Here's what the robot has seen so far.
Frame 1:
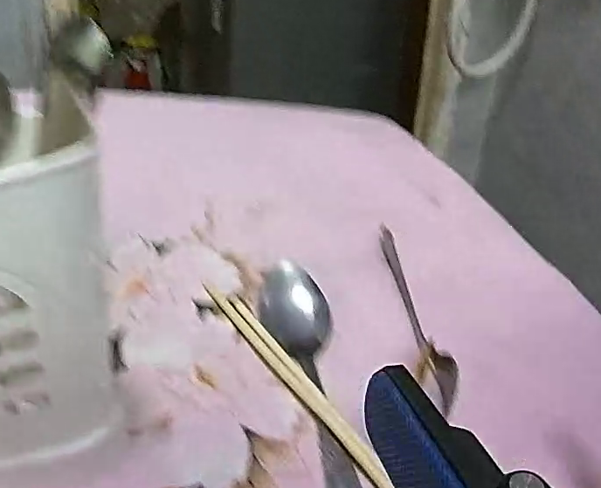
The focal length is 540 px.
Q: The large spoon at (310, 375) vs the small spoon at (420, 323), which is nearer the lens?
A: The large spoon
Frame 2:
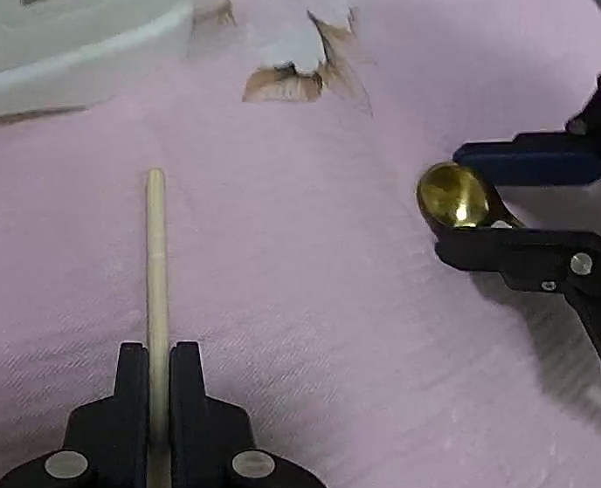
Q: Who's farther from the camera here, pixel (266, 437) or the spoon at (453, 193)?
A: The spoon at (453, 193)
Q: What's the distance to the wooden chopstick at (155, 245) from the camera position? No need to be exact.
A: About 14cm
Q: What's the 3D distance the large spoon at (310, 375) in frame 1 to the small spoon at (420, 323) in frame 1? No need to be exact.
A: About 7cm
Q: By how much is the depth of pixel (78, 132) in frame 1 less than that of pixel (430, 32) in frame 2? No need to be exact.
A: 9cm
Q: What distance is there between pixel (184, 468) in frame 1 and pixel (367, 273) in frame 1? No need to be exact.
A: About 17cm
